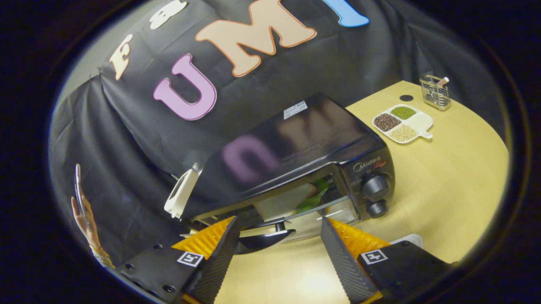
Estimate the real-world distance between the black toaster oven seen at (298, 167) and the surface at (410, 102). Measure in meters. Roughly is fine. Roughly 0.55 metres.
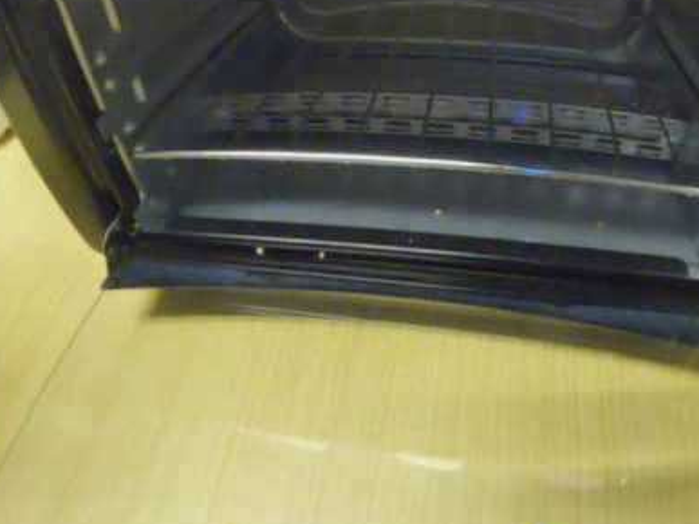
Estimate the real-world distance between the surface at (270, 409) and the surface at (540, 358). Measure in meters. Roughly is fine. Roughly 0.11 metres.
